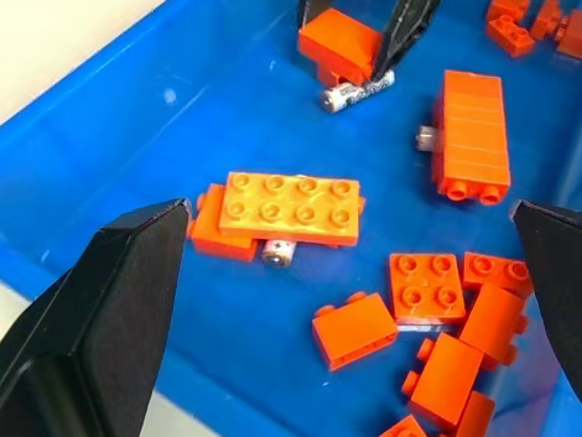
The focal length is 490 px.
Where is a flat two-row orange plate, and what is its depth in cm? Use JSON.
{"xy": [287, 207], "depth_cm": 21.3}
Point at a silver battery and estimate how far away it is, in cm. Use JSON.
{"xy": [359, 92], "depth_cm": 27.3}
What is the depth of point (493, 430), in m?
0.167
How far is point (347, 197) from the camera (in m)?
0.215
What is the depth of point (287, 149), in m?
0.260
